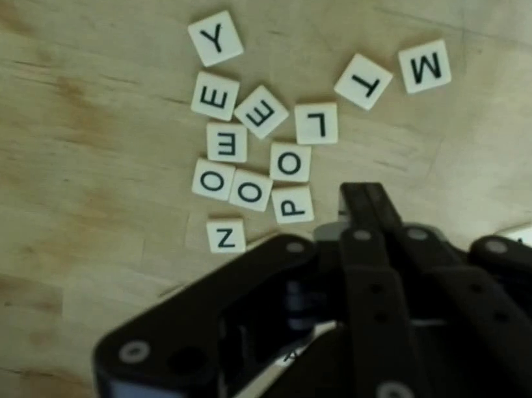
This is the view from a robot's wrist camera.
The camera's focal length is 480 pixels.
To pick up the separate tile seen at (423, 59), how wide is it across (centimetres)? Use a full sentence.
The true width of the separate tile seen at (423, 59) is 1.9cm.
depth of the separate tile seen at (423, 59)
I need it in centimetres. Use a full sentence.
The range from the camera to the separate tile seen at (423, 59) is 19.9cm.
